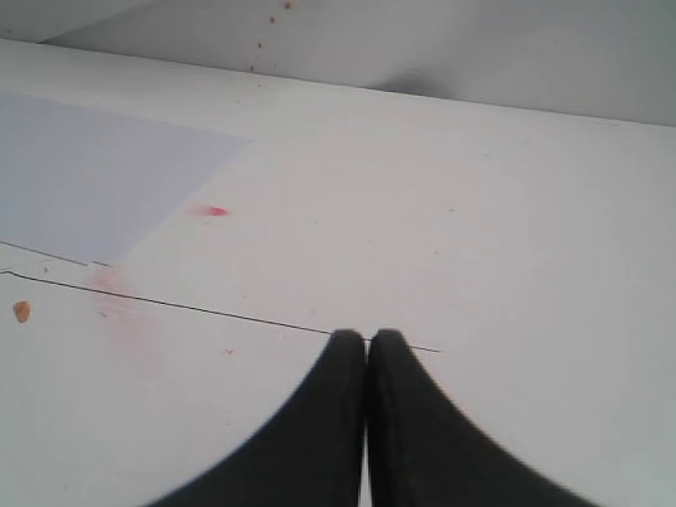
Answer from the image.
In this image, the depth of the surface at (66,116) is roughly 61.2 cm.
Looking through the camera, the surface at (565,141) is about 62.4 cm away.
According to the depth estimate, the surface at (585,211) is 51.9 cm from the camera.
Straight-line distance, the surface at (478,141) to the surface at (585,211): 14.1 cm.
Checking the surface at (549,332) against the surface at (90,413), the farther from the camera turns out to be the surface at (549,332).
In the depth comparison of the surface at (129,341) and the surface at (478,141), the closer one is the surface at (129,341).
